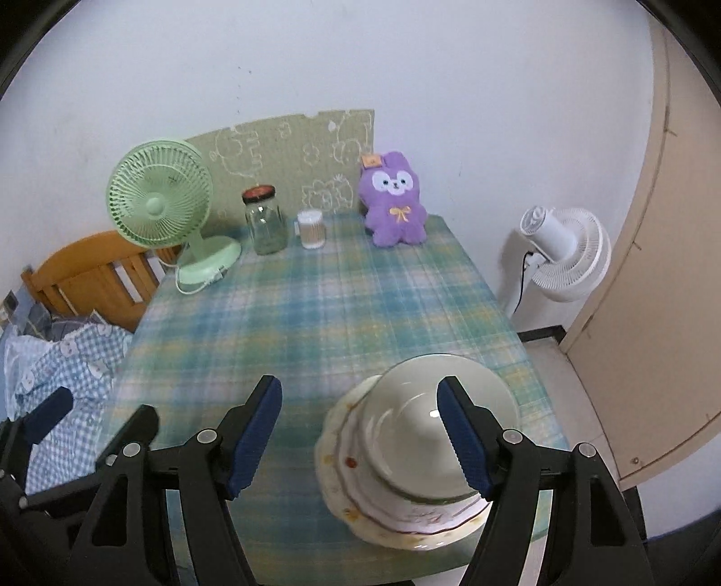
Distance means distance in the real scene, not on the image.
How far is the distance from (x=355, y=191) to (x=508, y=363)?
1.690 ft

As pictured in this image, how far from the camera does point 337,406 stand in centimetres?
29.9

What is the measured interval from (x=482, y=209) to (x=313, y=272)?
520 millimetres

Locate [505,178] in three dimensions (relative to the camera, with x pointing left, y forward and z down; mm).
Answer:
(-410, 634, -364)

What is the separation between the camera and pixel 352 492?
0.724ft

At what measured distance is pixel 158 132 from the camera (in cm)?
43.1

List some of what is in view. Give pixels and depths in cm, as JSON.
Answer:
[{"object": "small cup", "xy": [312, 229], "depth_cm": 55.5}, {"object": "green fan", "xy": [161, 197], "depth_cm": 34.7}, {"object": "white fan", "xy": [563, 253], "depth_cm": 57.5}, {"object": "cream bowl", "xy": [418, 428], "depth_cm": 19.4}, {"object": "purple plush toy", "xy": [395, 203], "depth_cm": 54.2}, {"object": "plaid table", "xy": [315, 316], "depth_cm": 45.1}]

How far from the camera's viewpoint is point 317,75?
0.427 metres

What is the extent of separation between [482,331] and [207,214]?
1.725ft

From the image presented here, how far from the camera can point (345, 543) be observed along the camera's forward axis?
217 millimetres

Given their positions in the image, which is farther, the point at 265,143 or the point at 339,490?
the point at 265,143

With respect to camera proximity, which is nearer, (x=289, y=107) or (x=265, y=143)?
(x=289, y=107)

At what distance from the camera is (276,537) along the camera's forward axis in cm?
21.9

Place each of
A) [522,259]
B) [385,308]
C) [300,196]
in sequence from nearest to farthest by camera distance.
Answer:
[385,308] < [300,196] < [522,259]

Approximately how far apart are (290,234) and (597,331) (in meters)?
1.323

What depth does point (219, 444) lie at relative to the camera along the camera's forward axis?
69 mm

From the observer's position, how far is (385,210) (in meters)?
0.547

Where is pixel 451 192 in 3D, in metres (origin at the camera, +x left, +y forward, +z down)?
(-0.247, 0.662, -0.308)
